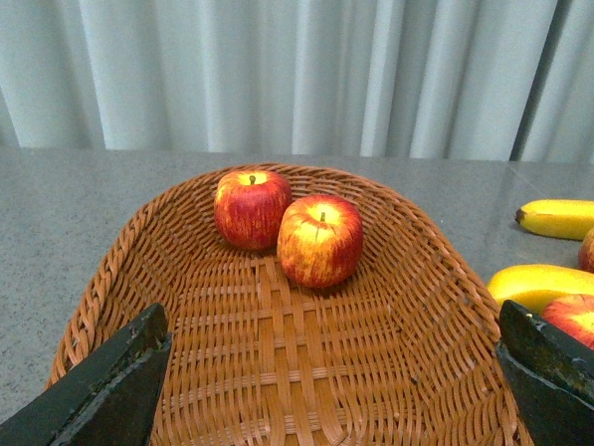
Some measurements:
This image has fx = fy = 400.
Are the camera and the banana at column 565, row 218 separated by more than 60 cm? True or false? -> false
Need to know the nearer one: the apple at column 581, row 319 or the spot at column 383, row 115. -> the apple at column 581, row 319
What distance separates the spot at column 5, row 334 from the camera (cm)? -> 28.5 cm
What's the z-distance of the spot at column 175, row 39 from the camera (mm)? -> 582 mm
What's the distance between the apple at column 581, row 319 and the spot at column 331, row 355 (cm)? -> 16.6 cm
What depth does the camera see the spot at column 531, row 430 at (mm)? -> 86 mm
